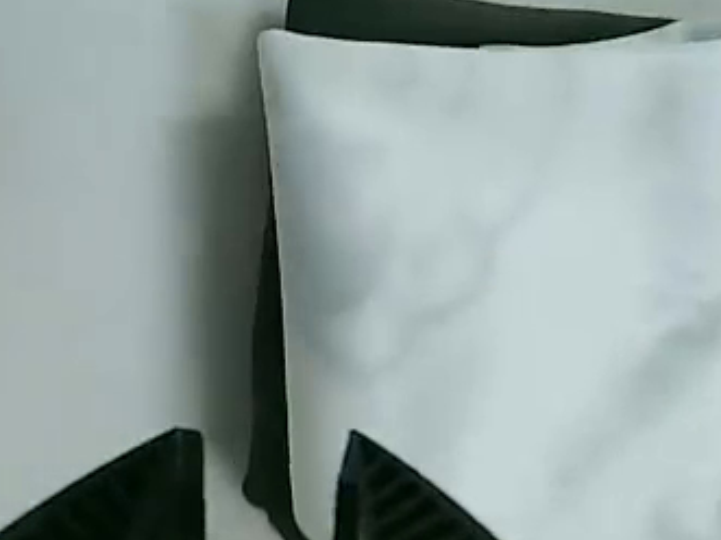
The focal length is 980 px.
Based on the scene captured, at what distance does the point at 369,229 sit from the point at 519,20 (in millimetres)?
76

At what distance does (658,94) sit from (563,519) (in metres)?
0.12

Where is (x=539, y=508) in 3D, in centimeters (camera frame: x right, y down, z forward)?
(4.7, 6.3, 26.2)

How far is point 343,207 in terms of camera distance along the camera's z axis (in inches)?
9.11

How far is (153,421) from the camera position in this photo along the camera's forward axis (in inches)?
10.16

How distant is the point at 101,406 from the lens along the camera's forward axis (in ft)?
0.84

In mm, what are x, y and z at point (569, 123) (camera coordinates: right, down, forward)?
(53, -37, 261)

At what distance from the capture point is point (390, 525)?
0.11m

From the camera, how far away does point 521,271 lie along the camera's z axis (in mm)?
257

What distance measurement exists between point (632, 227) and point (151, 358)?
0.13 meters

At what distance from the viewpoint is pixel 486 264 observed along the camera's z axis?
9.91 inches

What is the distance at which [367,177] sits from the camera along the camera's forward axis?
0.23 metres

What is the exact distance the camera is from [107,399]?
0.838 feet

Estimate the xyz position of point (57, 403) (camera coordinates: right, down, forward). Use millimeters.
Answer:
(-80, 35, 253)

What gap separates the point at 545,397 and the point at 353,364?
59mm

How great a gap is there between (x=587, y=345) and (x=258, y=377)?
0.288 ft

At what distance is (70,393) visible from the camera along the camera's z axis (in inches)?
9.98

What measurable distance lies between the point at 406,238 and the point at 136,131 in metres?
0.08
